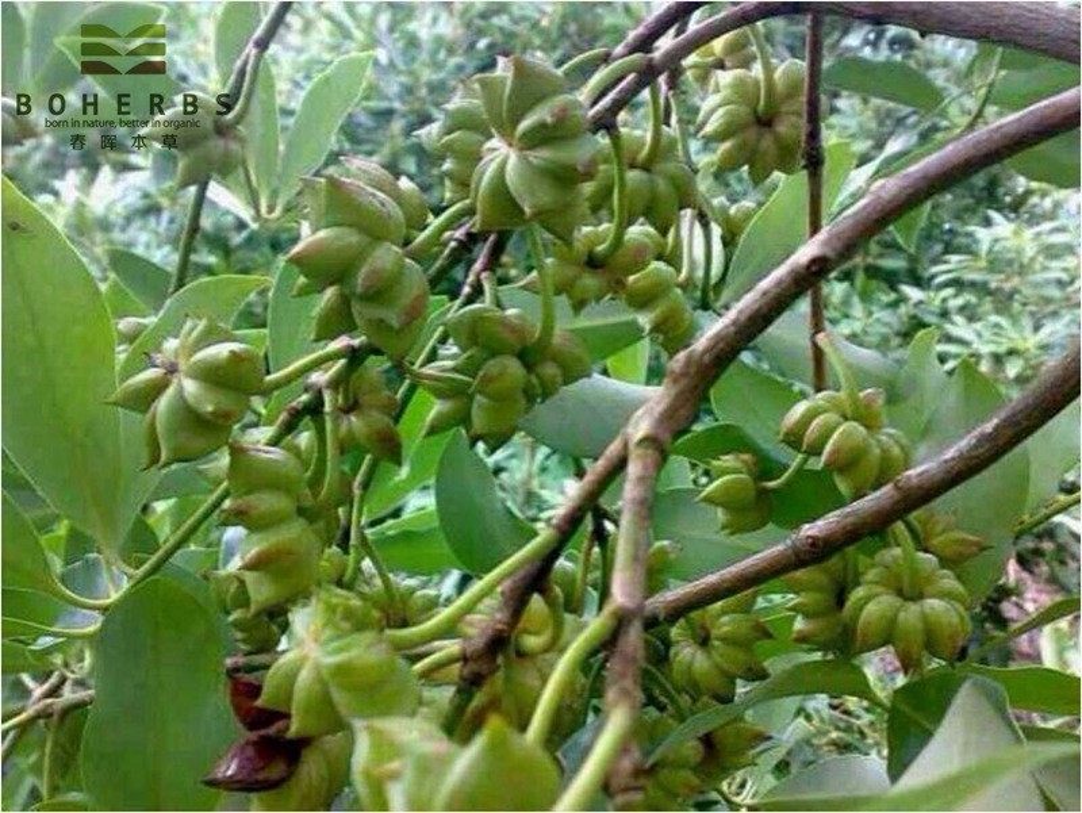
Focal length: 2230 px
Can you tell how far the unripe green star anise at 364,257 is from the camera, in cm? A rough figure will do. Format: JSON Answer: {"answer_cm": 48}
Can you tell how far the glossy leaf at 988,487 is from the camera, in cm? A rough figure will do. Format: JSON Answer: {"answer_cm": 55}
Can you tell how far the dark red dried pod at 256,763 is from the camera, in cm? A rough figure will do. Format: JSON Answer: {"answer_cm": 43}
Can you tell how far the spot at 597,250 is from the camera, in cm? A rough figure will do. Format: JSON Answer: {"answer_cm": 55}
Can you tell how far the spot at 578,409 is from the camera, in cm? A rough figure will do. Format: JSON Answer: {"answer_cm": 59}
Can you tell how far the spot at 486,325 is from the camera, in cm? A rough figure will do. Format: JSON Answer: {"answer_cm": 51}
